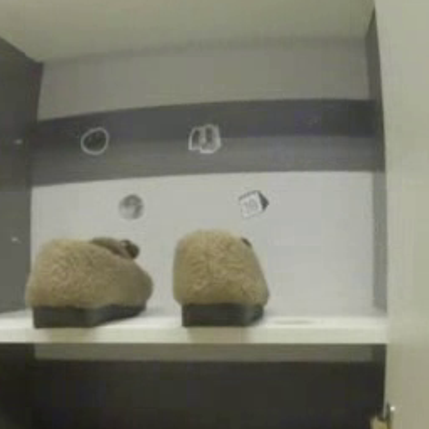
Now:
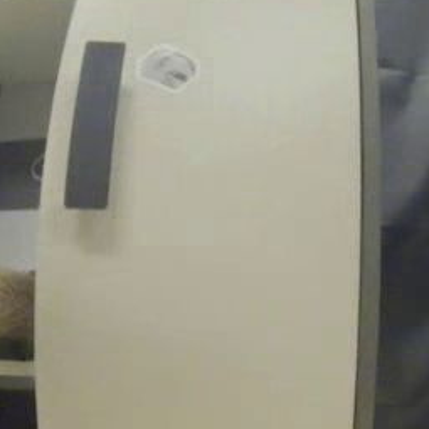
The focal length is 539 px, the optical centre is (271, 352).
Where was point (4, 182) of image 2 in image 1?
[54, 157]
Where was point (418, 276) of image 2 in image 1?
out of view
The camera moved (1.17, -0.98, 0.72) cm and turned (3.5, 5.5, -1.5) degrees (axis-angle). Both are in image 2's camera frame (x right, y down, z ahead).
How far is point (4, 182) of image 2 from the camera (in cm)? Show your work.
Match in image 1: (54, 157)
Lens distortion: too large to triangulate
Depth by eye: about 66.5 cm
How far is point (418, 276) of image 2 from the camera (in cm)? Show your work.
Match in image 1: out of view, so can't triangulate
Depth by eye: about 93.3 cm
